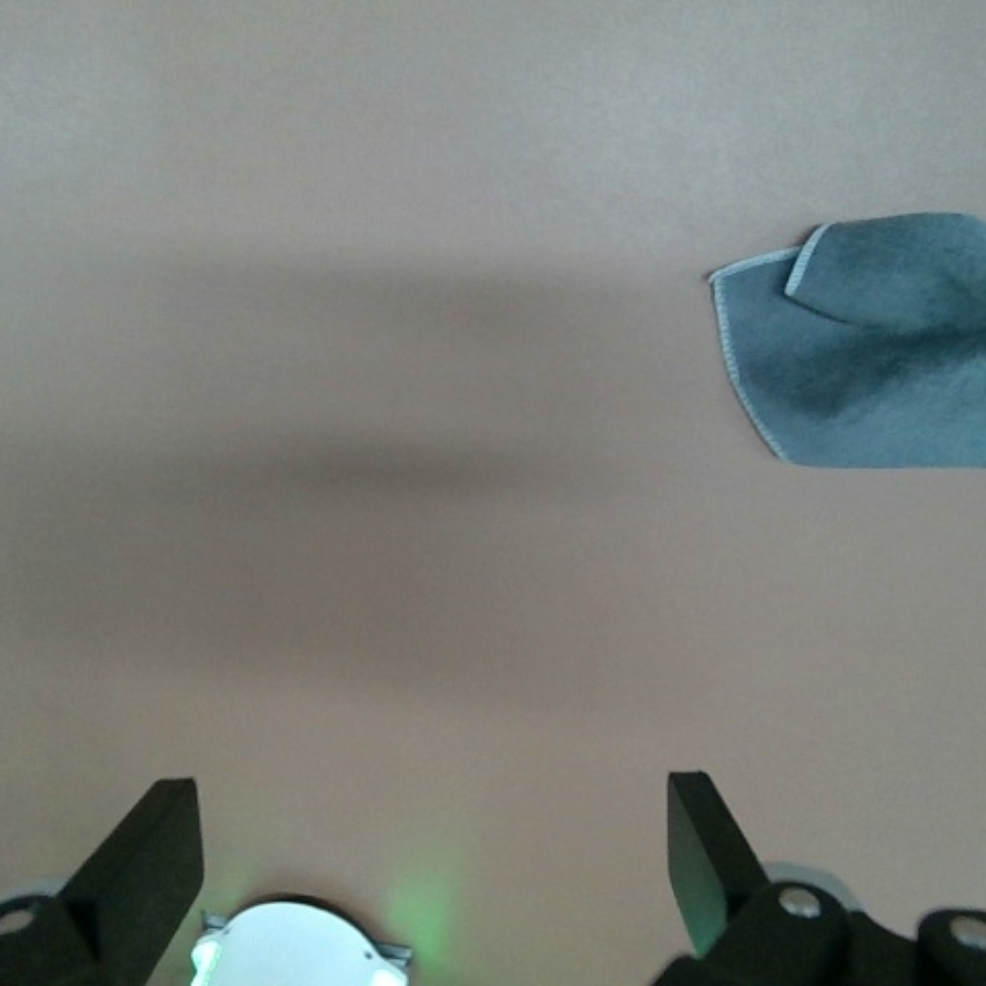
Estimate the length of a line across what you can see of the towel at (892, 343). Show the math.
Real size ≈ 14.6 cm
Opposite edges: (892, 218), (892, 465)
Size in the image = 465 − 218 = 247 px
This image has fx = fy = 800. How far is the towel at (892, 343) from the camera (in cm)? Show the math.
Depth = focal length × real size / size in the image = 800 × 14.6 / 247 = 47.3 cm
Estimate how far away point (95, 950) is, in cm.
11.2
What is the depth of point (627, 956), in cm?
66.0
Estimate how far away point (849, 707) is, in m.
0.554
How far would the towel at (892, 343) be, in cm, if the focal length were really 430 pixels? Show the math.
Depth = focal length × real size / size in the image = 430 × 14.6 / 247 = 25.4 cm
